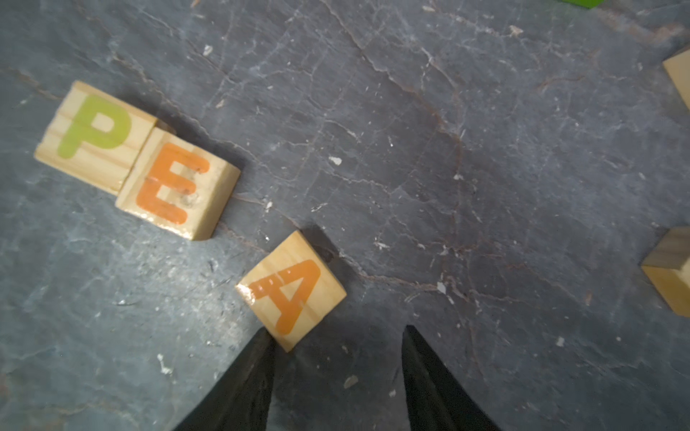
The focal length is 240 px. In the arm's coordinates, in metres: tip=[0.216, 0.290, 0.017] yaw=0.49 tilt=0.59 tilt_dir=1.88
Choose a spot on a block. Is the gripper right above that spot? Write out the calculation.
Block: pixel (292, 291)
Spot straight below the gripper: (338, 338)
Offset right in the picture ≈ -0.018 m
Offset up in the picture ≈ 0.021 m
Picture right, in the arm's axes = (cos(yaw), sin(yaw)) = (cos(0.49), sin(0.49)) = (0.882, 0.471)
Picture up, in the arm's axes = (-sin(yaw), cos(yaw)) = (-0.471, 0.882)
Move = offset right * picture right + offset up * picture up = -0.018 * (0.882, 0.471) + 0.021 * (-0.471, 0.882) = (-0.026, 0.010) m
Goal = tip + move = (0.216, 0.290) + (-0.026, 0.010) = (0.190, 0.300) m
Distance to move = sqrt((-0.026)^2 + 0.010^2) = 0.028 m
Lined up (within 0.02 m)? 0.028 >= 0.02, so no
